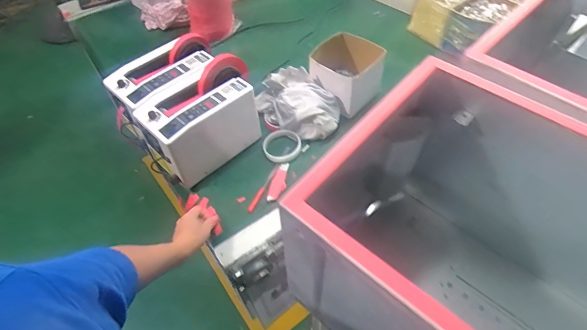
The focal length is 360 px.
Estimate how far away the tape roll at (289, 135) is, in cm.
79.9
